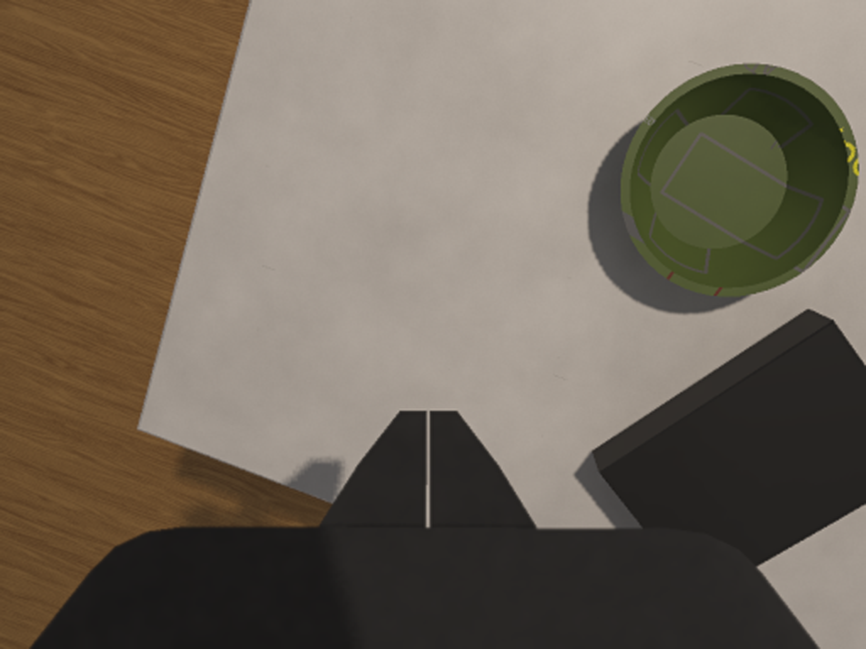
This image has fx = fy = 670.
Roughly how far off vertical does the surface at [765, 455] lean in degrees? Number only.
90
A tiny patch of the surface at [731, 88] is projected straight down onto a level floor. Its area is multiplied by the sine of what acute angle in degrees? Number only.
28
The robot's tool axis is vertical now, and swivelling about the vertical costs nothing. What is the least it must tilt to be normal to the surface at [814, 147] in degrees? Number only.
61
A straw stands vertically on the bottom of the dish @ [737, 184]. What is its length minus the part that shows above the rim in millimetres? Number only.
25
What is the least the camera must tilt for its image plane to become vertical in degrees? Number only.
76
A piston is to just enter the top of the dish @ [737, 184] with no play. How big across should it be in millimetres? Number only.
87
